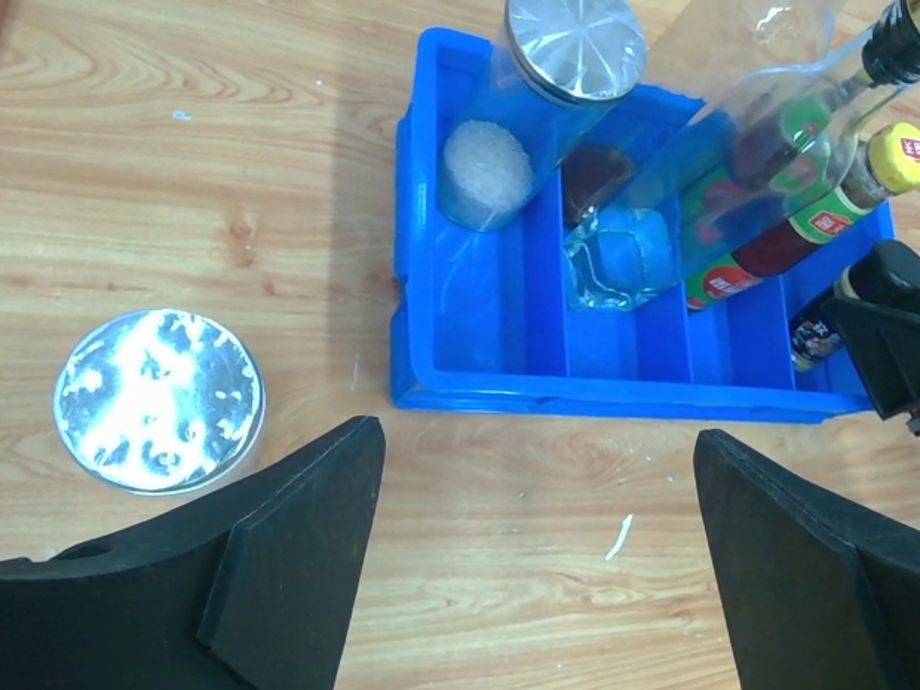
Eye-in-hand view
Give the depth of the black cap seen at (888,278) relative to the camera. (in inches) Around 14.7in.
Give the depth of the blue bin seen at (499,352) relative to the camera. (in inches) Around 15.9in.
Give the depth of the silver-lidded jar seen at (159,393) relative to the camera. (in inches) Around 7.7in.
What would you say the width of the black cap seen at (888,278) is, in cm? About 4.4cm.
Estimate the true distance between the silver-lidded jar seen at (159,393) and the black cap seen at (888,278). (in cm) Looks like 37.2cm.
